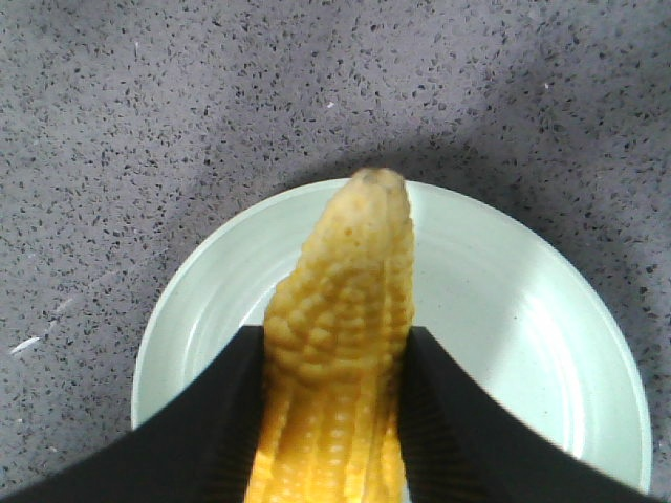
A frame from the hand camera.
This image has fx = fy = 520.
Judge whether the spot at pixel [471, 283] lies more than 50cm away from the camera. No.
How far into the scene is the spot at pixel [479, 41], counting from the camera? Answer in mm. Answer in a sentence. The camera sees the spot at pixel [479, 41] at a depth of 209mm.
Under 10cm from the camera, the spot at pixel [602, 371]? No.
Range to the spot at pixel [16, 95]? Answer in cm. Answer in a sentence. From the viewpoint of this photo, the spot at pixel [16, 95] is 25.1cm away.
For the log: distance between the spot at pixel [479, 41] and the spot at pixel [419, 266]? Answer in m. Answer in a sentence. As the crow flies, the spot at pixel [479, 41] to the spot at pixel [419, 266] is 0.094m.
